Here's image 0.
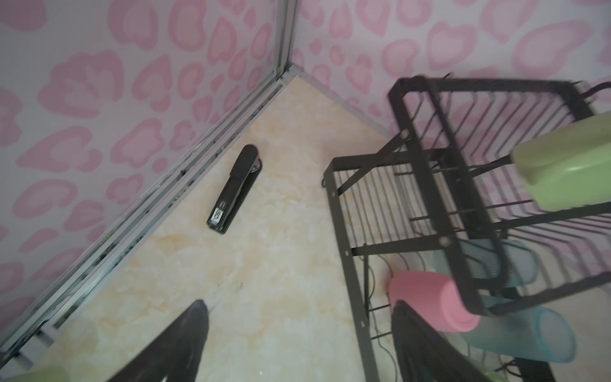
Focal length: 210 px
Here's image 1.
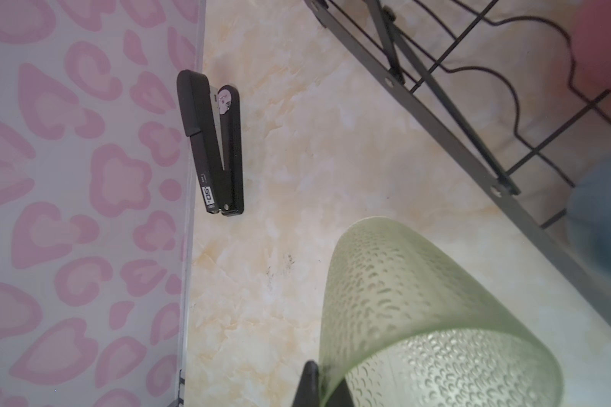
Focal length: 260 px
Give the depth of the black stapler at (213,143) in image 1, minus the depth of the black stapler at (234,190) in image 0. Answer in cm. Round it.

-6

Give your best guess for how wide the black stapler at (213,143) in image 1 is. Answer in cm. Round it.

6

